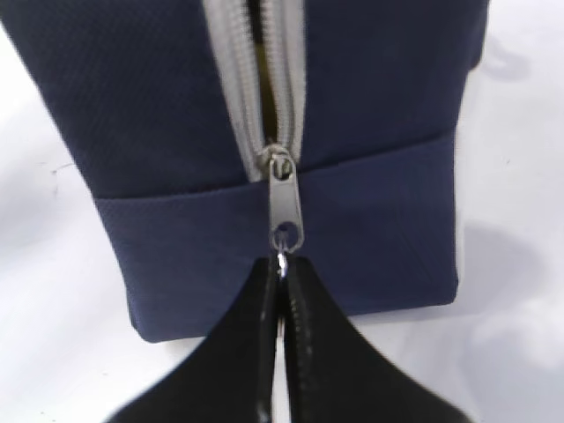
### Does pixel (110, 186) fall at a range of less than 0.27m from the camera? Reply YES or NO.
YES

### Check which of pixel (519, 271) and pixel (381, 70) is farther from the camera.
Pixel (519, 271).

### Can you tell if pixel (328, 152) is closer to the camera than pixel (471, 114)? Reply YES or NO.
YES

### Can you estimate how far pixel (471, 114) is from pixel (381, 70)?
0.203m or so.

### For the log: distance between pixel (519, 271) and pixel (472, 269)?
Roughly 0.020m in a straight line.

